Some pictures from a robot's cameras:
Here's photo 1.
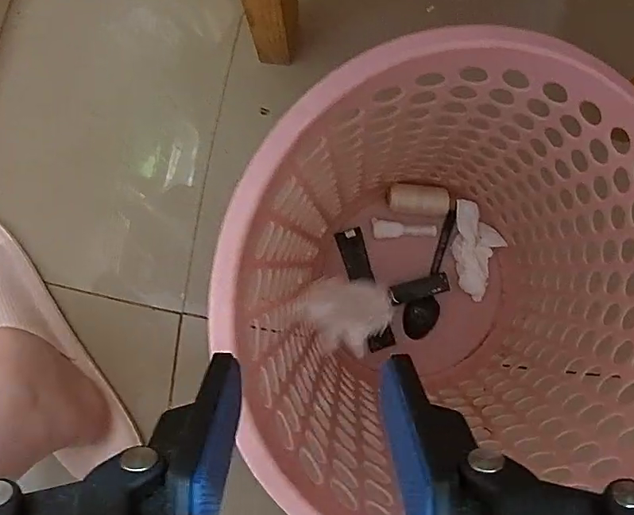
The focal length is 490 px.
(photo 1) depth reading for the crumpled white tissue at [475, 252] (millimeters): 386
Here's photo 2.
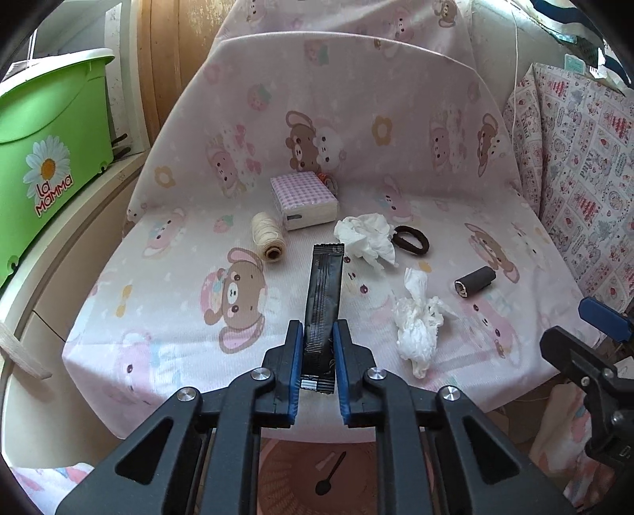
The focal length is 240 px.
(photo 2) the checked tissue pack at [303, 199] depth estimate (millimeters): 219
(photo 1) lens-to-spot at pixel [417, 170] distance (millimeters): 350
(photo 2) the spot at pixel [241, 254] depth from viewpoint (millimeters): 206
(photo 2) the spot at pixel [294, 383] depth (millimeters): 77
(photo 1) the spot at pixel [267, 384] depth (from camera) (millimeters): 208
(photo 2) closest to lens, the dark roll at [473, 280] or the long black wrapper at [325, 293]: long black wrapper
